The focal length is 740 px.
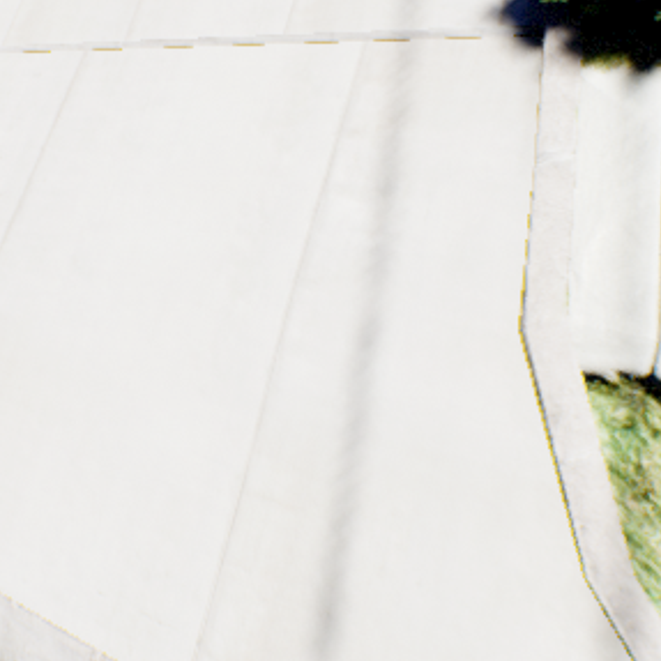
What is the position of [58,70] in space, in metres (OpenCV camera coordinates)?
(-1.92, -1.84, 4.81)

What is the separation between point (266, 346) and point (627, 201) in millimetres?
1713

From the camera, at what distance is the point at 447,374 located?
3245mm

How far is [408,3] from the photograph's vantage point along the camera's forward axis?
12.6 ft

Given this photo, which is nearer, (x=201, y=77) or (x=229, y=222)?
(x=229, y=222)

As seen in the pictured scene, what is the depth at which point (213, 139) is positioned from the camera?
13.4 feet

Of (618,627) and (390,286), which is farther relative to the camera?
(390,286)

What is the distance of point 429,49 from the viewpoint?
372 centimetres

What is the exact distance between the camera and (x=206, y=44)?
4323 millimetres

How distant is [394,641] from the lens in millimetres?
3100

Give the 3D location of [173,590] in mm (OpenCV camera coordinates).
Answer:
(-722, 1131, 3498)

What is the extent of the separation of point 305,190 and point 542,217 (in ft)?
3.91

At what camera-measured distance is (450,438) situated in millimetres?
3185

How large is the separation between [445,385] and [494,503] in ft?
1.58

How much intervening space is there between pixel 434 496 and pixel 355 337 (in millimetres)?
741

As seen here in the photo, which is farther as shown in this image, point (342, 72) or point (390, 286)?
point (342, 72)

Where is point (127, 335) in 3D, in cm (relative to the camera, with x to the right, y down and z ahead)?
(-110, 1, 392)

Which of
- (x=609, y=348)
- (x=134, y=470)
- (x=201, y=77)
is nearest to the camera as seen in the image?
(x=609, y=348)

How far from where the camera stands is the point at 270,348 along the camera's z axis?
359 centimetres

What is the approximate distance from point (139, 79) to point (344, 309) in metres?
2.21

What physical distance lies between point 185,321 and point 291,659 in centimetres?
158

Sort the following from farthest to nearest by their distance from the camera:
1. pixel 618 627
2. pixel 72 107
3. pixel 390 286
pixel 72 107, pixel 390 286, pixel 618 627

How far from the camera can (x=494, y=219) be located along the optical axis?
3342mm
